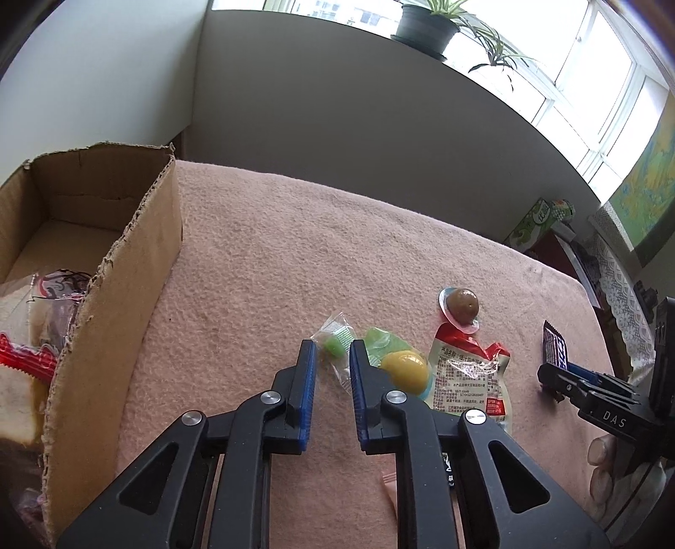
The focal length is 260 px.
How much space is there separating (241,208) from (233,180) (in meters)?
0.039

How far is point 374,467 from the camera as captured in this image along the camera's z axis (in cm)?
10.2

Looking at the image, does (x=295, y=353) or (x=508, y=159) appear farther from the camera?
(x=508, y=159)

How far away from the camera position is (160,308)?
117mm

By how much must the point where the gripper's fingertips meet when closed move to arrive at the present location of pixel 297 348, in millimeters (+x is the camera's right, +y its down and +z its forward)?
(-18, 1, 0)

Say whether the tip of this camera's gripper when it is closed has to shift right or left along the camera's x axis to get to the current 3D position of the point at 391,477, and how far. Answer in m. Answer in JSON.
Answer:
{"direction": "right", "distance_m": 0.029}

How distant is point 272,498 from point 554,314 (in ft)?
1.127

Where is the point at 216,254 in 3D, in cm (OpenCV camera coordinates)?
(-7.2, -1.6, 14.8)

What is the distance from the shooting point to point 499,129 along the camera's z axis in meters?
0.509

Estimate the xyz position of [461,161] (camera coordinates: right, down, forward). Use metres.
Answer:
(0.360, -0.332, 0.604)

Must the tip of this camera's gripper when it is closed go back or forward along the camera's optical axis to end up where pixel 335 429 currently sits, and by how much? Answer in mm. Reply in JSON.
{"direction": "back", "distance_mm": 20}

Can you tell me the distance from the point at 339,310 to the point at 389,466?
3.68 inches

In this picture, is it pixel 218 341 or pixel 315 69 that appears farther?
pixel 315 69

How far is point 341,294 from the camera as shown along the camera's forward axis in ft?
0.524

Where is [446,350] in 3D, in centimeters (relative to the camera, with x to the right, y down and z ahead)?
(7.3, 4.4, 14.9)

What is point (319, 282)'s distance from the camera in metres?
0.160

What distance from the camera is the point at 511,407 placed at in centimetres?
14.3

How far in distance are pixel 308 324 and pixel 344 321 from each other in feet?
0.068

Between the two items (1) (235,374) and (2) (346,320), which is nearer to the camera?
(1) (235,374)

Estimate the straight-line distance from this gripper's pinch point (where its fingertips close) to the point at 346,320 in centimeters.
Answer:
2.2

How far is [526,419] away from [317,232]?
0.223m

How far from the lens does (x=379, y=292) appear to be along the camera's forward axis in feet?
0.557

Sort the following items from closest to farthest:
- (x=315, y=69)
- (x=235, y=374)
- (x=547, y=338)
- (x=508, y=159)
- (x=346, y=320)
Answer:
(x=235, y=374), (x=346, y=320), (x=547, y=338), (x=315, y=69), (x=508, y=159)

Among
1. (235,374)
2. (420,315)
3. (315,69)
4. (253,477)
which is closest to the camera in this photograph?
(253,477)

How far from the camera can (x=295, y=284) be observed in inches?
6.07

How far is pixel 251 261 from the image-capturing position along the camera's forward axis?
154 mm

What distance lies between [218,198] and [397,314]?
0.154m
